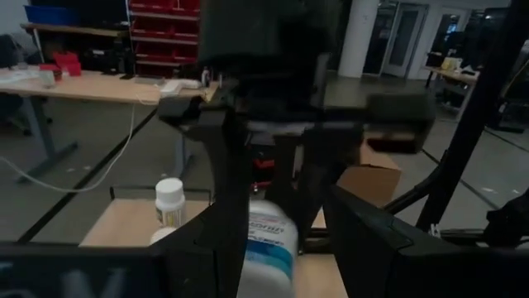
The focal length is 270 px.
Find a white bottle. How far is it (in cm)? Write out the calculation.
Pixel: (169, 202)
Endpoints: (155, 203), (184, 203)
Apparent size = 184 − 155 = 29 px
True size ≈ 4.7 cm
Distance from the camera = focal length × true size / apparent size = 270 × 4.7 / 29 = 43.8 cm
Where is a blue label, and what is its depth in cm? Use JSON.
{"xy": [267, 253], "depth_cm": 14.4}
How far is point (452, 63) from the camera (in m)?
4.909
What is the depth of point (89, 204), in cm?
201.8
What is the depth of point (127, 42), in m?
3.929
